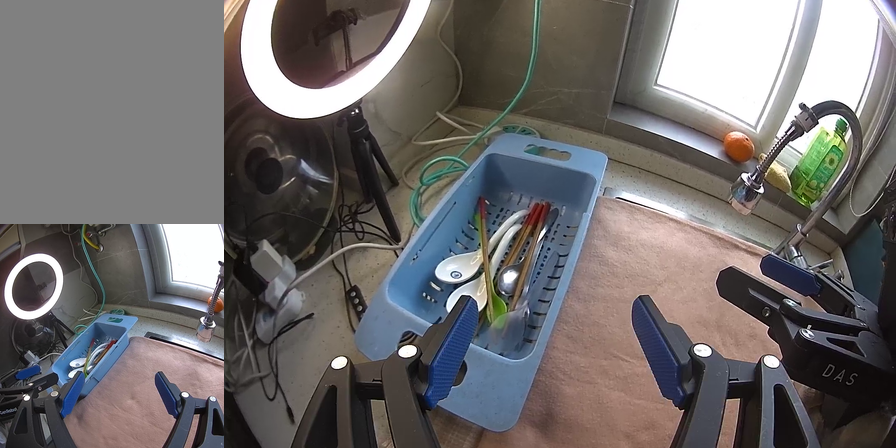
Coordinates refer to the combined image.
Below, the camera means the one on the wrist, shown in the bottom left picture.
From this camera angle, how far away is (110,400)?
0.754 feet

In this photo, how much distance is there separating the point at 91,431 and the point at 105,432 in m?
0.039

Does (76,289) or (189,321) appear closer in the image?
(189,321)

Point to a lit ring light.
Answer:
(33,285)

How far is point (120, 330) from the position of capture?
369 mm

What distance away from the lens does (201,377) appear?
183 mm

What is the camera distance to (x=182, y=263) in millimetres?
322

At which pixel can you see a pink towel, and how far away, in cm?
(144,387), 22.8 cm

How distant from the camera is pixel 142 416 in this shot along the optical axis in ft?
0.585

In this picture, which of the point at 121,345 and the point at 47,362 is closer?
the point at 121,345

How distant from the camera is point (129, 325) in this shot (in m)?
0.343

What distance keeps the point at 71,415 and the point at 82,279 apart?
25.14 inches

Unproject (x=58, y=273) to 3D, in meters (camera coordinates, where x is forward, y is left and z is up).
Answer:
(0.337, 0.218, 0.253)

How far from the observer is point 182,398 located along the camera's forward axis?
0.057m

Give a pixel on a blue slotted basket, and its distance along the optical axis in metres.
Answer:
(124, 336), 0.314 metres

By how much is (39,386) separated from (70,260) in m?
0.602

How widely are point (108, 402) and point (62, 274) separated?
473mm

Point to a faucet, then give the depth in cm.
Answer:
[207, 326], 16.4 cm

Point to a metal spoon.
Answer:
(91, 368)

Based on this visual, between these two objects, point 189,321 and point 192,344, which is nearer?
point 192,344

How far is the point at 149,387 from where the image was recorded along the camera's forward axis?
0.224m

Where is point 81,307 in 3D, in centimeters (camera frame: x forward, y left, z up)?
(59.7, 18.3, 17.2)
